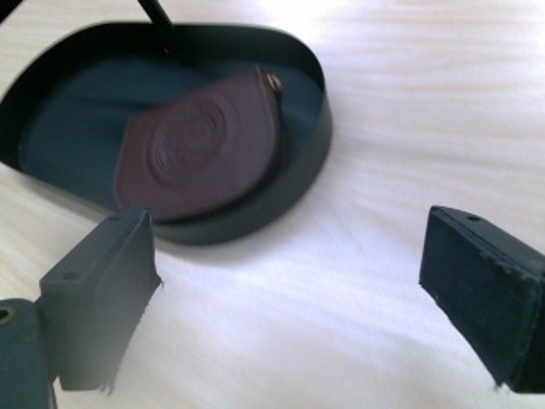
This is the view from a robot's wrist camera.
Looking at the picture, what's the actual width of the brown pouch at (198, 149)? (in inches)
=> 4.2
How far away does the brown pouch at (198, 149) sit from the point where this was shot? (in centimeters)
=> 21.4
